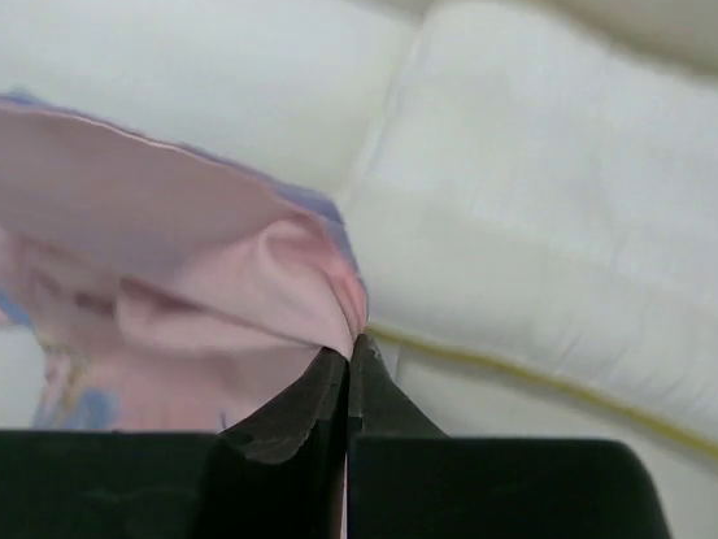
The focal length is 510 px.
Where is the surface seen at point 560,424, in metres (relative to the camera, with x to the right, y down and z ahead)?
(0.161, 0.124, 0.405)

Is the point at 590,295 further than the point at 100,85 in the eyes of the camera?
No

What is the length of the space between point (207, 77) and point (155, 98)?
0.174 feet

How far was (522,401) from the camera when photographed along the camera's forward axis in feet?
1.35

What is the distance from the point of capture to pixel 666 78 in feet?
1.38

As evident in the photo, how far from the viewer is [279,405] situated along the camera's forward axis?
0.09 metres

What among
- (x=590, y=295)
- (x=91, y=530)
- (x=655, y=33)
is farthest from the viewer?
(x=655, y=33)

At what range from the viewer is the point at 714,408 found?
0.34m

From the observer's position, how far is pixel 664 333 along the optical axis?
13.36 inches

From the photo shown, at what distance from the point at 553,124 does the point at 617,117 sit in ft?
0.18

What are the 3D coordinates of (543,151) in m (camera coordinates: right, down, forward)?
(0.136, -0.087, 0.377)

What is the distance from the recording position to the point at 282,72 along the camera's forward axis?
51.2cm

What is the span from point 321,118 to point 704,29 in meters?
0.36

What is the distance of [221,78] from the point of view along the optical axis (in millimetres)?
507

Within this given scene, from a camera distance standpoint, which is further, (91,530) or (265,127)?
(265,127)

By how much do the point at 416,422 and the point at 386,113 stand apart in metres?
0.34

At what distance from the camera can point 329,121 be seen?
0.49 meters

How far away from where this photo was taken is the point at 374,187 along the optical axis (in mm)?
369

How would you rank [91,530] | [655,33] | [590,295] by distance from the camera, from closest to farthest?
[91,530] → [590,295] → [655,33]

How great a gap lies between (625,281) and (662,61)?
0.938ft

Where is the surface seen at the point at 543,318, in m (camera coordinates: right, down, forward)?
(0.123, 0.033, 0.338)

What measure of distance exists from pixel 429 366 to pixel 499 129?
0.19 metres

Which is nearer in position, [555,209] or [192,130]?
[555,209]
